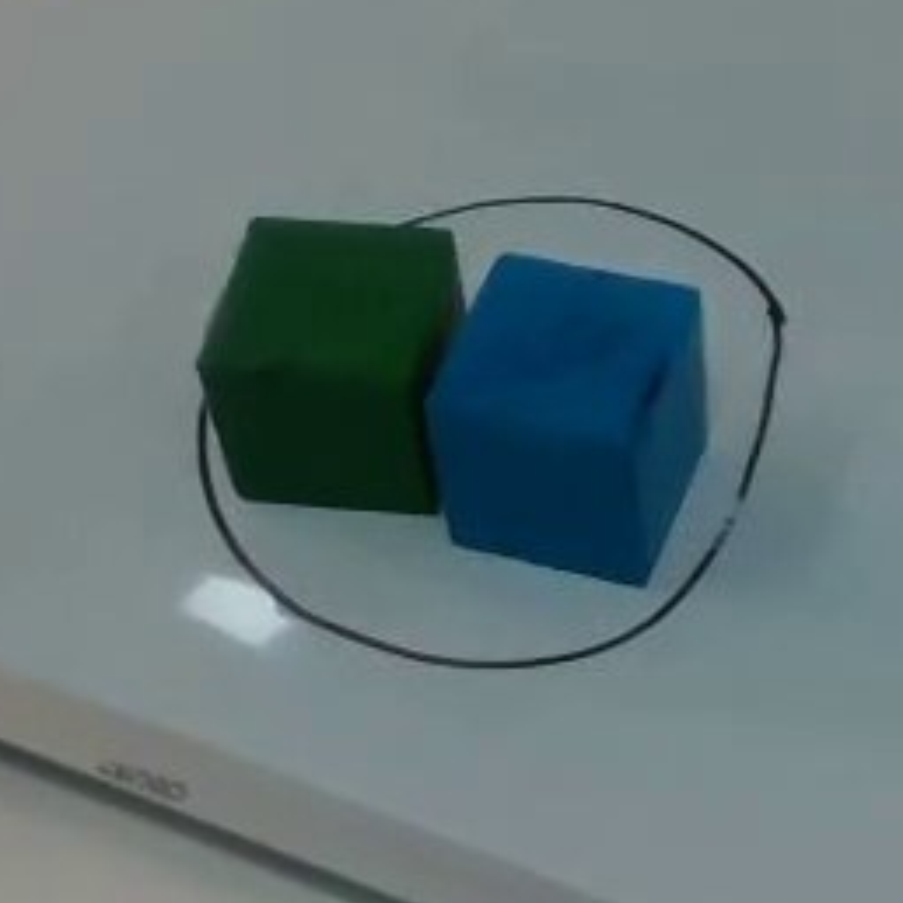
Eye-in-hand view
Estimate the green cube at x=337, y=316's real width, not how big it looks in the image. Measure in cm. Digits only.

5.2

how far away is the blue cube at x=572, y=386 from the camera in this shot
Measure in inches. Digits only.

18.1

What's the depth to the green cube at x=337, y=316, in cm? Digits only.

48.3

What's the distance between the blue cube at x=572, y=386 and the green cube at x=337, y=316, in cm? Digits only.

6.0

